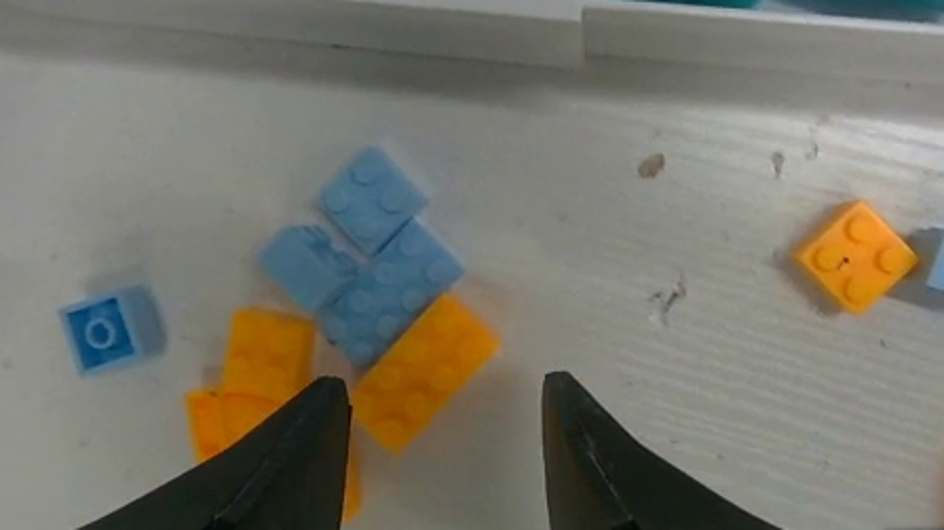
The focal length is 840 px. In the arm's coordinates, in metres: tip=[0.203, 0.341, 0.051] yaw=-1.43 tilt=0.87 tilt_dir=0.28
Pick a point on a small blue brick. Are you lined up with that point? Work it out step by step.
Small blue brick: at (368, 199)
Spot straight below the gripper: (463, 377)
Gap right in the image: about -0.019 m
Gap up in the image: about 0.037 m
Image right, in the arm's axes = (cos(yaw), sin(yaw)) = (cos(-1.43), sin(-1.43)) = (0.140, -0.990)
Image up, in the arm's axes = (-sin(yaw), cos(yaw)) = (0.990, 0.140)
Move = gap right * image right + gap up * image up = -0.019 * (0.140, -0.990) + 0.037 * (0.990, 0.140) = (0.034, 0.024) m
Target = tip + move = (0.203, 0.341) + (0.034, 0.024) = (0.237, 0.365) m
Distance to move = sqrt(0.034^2 + 0.024^2) = 0.042 m
Lined up (within 0.02 m)? 0.042 >= 0.02, so no
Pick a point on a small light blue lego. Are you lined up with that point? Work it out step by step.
Small light blue lego: at (303, 256)
Spot straight below the gripper: (463, 377)
Gap right in the image: about -0.032 m
Gap up in the image: about 0.025 m
Image right, in the arm's axes = (cos(yaw), sin(yaw)) = (cos(-1.43), sin(-1.43)) = (0.140, -0.990)
Image up, in the arm's axes = (-sin(yaw), cos(yaw)) = (0.990, 0.140)
Move = gap right * image right + gap up * image up = -0.032 * (0.140, -0.990) + 0.025 * (0.990, 0.140) = (0.020, 0.035) m
Target = tip + move = (0.203, 0.341) + (0.020, 0.035) = (0.223, 0.376) m
Distance to move = sqrt(0.020^2 + 0.035^2) = 0.040 m
Lined up (within 0.02 m)? 0.040 >= 0.02, so no
